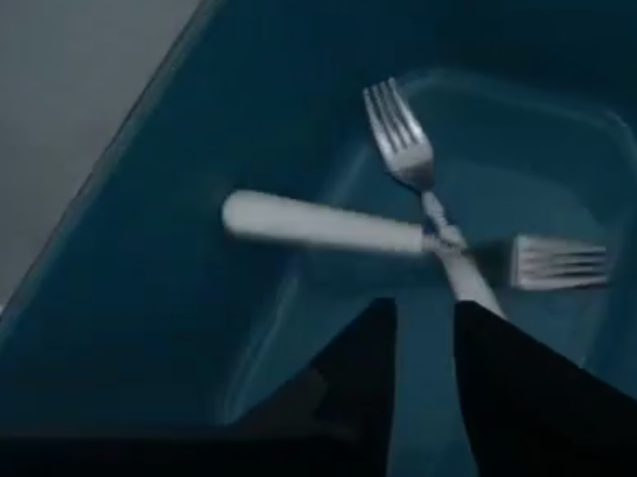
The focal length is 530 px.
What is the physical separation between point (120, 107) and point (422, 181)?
4.999ft

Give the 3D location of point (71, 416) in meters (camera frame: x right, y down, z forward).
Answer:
(-0.082, 0.060, 0.190)

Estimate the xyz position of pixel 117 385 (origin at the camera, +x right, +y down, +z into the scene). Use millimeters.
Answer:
(-73, 54, 206)

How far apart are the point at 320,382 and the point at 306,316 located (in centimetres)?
19.7

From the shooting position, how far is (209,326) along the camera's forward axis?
0.791 ft

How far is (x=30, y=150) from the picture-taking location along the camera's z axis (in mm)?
1661

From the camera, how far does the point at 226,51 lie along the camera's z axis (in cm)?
20.7

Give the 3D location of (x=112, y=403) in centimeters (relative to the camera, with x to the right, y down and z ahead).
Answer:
(-7.4, 6.1, 20.5)

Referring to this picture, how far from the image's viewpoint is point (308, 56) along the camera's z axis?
24.3cm

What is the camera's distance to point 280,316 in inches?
10.55

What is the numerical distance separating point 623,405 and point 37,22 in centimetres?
218.2

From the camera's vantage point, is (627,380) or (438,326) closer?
(627,380)

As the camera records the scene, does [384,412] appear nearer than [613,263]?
Yes

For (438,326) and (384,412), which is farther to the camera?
(438,326)

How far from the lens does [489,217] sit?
0.836ft

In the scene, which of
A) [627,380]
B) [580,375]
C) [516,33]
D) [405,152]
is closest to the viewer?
[580,375]

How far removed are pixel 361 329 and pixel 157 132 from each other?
0.134 metres

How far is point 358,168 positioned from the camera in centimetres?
28.5

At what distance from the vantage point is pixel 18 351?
0.574 feet

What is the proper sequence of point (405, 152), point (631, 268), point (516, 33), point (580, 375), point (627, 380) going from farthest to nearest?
point (405, 152) → point (516, 33) → point (631, 268) → point (627, 380) → point (580, 375)

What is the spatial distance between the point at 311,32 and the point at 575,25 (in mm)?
118

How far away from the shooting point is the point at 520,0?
9.03 inches

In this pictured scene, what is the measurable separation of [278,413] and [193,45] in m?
0.165
